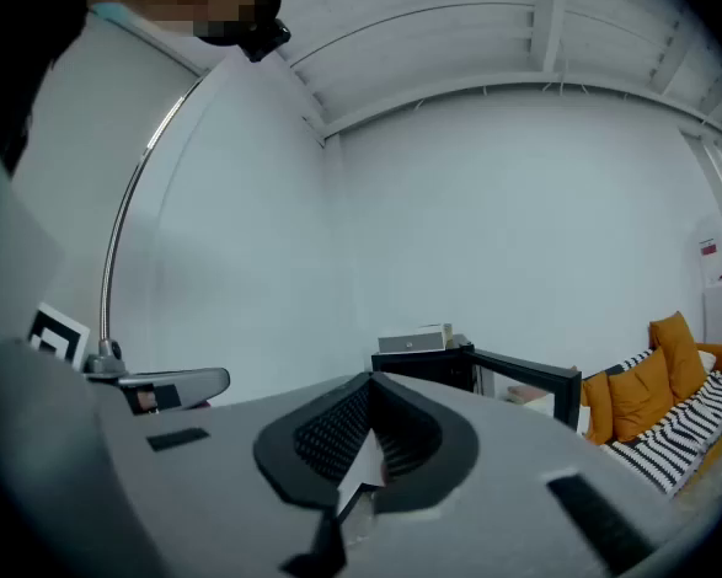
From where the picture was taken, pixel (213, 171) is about 53.1 cm away.
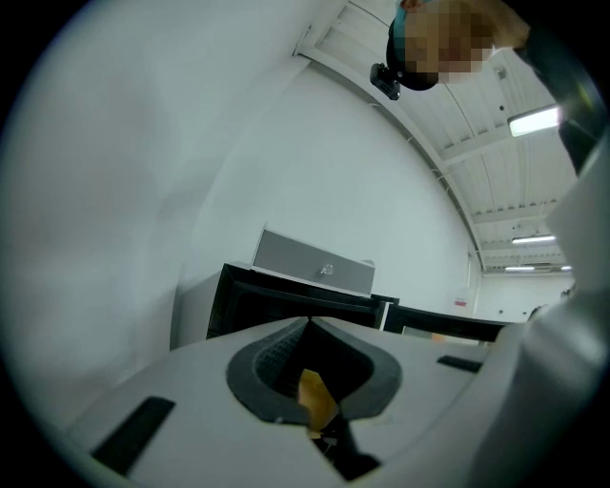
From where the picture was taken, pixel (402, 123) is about 104.8 cm away.
